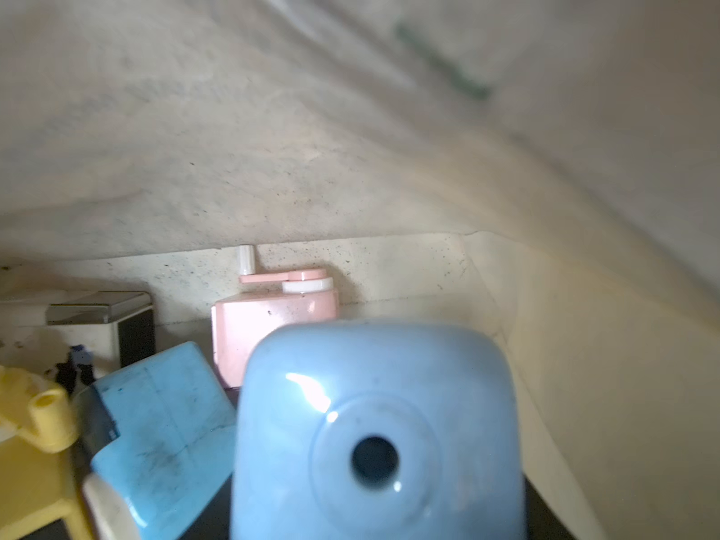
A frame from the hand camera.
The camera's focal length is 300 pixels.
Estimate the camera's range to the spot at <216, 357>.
18.5 cm.

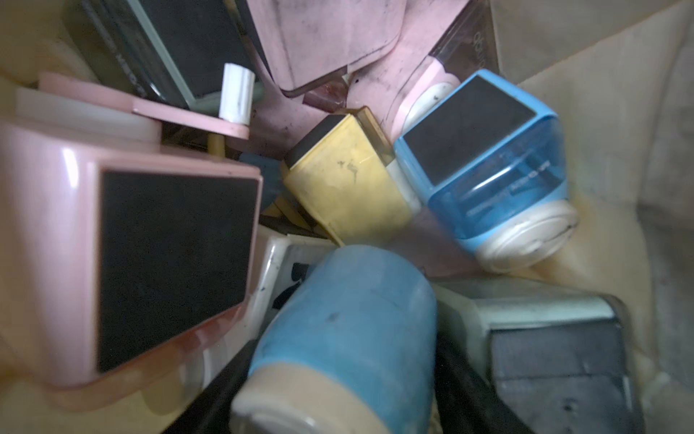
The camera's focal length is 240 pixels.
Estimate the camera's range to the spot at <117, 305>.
5.7 cm.

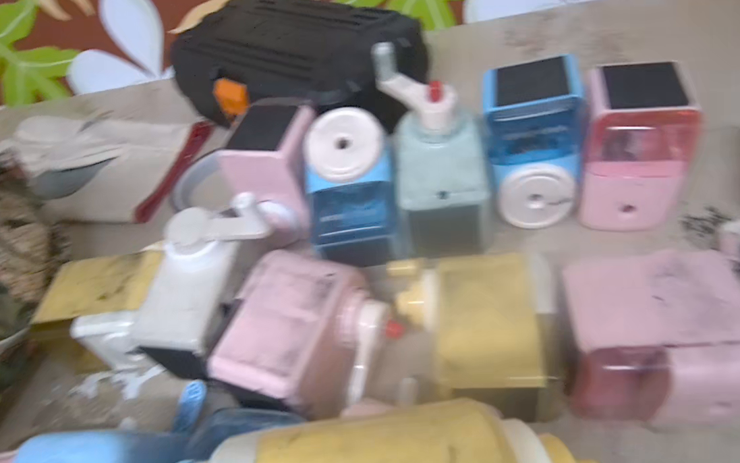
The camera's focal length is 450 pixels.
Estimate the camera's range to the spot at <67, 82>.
61.3 cm.

